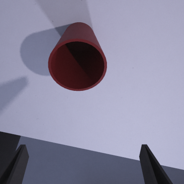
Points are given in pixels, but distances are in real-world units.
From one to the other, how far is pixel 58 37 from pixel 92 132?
0.215 meters

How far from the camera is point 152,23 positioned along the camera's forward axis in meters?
0.281

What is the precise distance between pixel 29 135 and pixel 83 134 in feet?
0.383

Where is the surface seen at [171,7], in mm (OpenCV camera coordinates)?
(112, -118, 268)

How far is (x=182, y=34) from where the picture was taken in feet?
0.957

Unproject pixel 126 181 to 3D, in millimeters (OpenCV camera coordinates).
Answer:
(418, 1084, 2309)

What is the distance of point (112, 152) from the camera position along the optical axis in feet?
1.493

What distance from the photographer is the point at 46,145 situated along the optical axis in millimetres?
1870

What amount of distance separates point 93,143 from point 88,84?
0.775 ft

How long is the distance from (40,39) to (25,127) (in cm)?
19.6

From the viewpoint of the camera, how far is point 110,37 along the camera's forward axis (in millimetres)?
291

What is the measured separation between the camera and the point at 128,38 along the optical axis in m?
0.293

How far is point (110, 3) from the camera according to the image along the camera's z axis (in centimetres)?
26.2

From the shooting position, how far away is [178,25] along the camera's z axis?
0.928 feet

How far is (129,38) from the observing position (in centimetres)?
29.2

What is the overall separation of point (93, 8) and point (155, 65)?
0.139 metres

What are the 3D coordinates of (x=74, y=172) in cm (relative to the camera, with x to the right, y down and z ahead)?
(-19.8, 91.3, 216.1)
